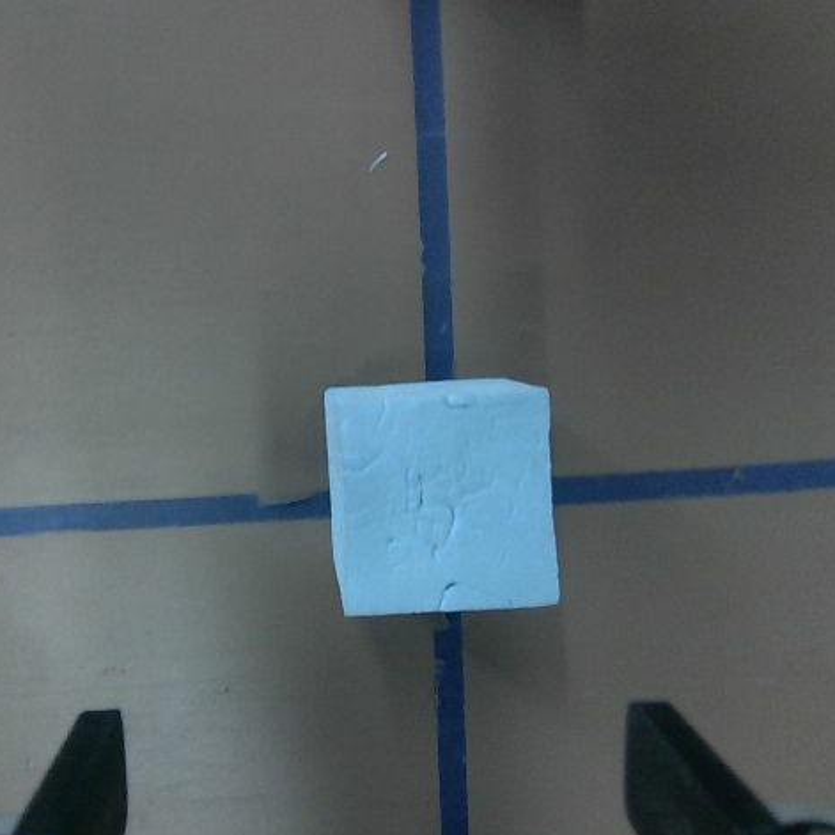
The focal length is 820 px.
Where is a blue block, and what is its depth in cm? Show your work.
Location: (440, 500)
Edges: (331, 502), (549, 491)
Span in the image = √((549 - 331)² + (502 - 491)²) = 218 px
True span ≈ 5.9 cm
Depth = focal length · true span / span in the image = 820 · 5.9 / 218 = 22.2 cm
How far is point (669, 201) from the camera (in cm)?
27.4
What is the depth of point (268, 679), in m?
0.291
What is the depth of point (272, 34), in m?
0.269
